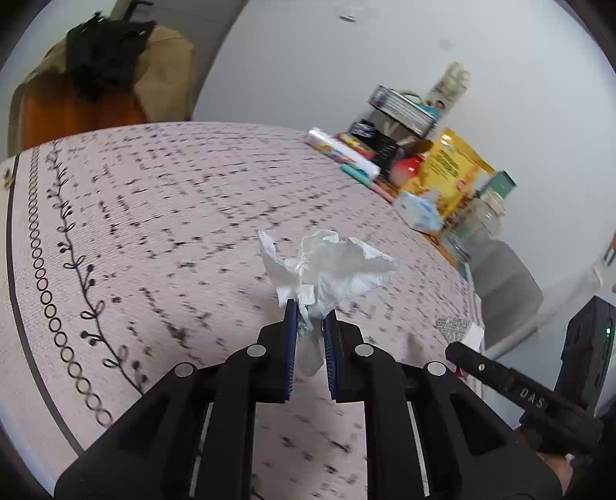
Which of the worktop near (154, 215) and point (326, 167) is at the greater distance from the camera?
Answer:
point (326, 167)
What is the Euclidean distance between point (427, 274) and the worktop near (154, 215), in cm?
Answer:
42.2
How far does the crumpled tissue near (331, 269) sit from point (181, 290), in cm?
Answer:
11.1
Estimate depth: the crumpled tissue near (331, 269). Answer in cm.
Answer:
11.5
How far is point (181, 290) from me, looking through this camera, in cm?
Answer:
15.1
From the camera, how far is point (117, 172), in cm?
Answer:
18.4
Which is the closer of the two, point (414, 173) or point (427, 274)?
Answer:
point (427, 274)
